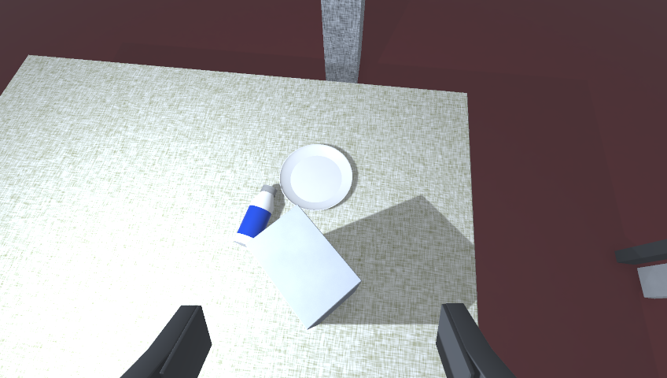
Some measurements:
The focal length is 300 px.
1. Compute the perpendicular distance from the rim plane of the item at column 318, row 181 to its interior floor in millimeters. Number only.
12
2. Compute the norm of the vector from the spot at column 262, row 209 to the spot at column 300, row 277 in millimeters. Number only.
234
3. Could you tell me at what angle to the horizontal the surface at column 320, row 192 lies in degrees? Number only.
0
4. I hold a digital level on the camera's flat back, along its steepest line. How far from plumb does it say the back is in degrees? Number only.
67
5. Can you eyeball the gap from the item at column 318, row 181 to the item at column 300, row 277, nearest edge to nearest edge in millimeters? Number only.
53
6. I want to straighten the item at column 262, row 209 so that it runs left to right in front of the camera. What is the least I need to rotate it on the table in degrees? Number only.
72
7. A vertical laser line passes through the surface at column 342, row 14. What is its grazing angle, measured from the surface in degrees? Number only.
0
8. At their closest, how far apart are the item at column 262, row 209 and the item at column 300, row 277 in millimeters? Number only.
46
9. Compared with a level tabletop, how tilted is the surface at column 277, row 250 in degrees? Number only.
0
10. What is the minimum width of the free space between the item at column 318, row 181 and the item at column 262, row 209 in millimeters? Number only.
9
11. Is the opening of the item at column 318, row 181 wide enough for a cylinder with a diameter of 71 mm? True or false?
true
